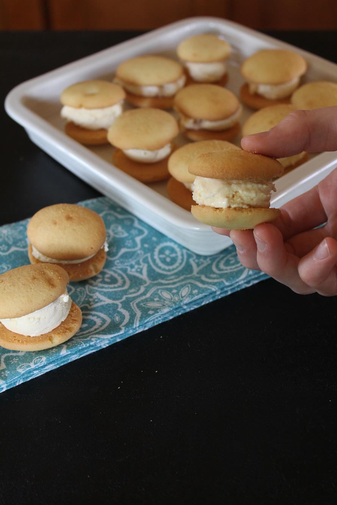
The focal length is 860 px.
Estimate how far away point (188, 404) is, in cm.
57.5
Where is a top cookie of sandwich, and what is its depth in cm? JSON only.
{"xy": [236, 166], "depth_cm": 51.8}
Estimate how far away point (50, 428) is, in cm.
56.1
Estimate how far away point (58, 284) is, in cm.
59.8
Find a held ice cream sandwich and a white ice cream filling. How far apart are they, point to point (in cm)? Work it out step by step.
Held ice cream sandwich: pixel (234, 188), depth ≈ 54.5 cm
White ice cream filling: pixel (231, 193), depth ≈ 54.5 cm
Difference across the image ≈ 0.3 cm
Depth difference = 54.5 - 54.5 = 0.0 cm
Total distance = √(difference across the image² + depth difference²) = √(0.3² + 0.0²) = 0.3 cm
